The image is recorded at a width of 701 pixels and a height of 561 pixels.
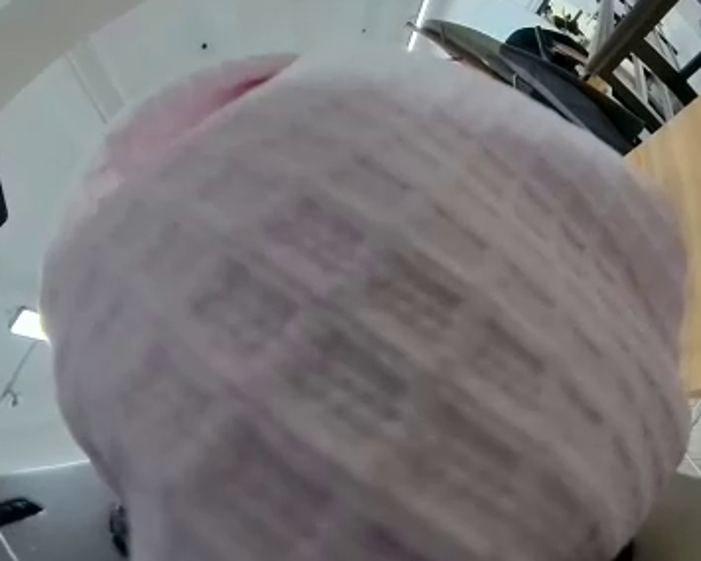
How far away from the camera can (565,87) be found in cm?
91.3

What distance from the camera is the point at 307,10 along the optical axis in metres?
2.792

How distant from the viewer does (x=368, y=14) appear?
3801 mm

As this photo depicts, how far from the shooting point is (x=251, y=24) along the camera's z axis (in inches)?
92.96

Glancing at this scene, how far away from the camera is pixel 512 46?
962 mm

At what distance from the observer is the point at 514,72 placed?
100.8 cm

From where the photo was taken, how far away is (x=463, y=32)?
3.358ft

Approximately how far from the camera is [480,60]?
104.3 centimetres
